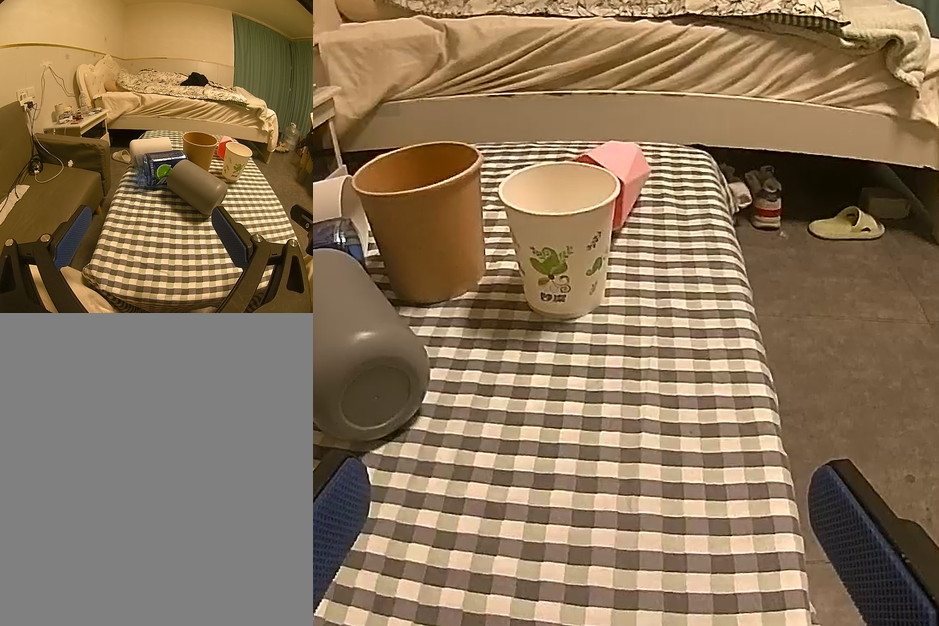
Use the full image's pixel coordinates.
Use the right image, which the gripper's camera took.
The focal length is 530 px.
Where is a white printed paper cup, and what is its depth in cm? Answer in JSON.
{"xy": [557, 237], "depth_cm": 28.8}
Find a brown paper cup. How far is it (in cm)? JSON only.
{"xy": [425, 220], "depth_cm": 31.0}
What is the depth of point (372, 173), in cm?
33.7
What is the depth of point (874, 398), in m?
0.913
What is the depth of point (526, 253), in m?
0.304
